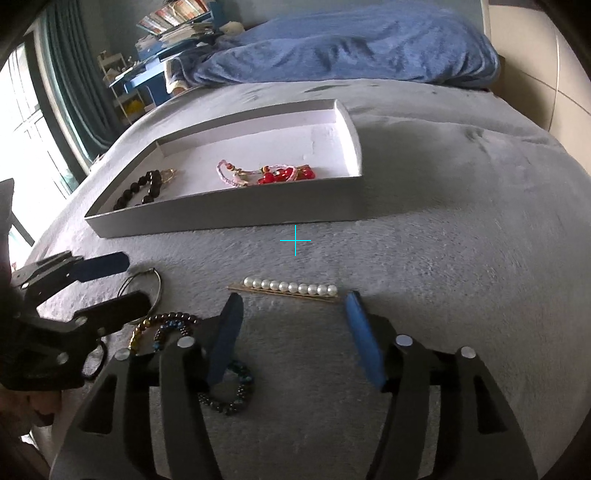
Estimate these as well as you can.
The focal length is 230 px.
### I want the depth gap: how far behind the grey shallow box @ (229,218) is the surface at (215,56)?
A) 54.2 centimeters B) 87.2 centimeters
A

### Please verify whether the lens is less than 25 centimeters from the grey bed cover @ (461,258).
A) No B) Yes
B

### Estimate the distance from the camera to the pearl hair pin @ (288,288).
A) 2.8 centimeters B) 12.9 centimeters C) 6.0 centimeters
B

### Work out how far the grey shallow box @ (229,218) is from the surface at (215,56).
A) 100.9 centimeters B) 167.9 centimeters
A

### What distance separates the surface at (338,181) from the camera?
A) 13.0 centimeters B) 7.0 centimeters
A

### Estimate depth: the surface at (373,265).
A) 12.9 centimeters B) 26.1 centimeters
A

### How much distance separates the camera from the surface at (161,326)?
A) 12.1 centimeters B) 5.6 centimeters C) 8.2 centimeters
A

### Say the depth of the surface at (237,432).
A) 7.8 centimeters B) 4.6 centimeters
A

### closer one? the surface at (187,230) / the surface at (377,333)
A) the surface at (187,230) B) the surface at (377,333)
B

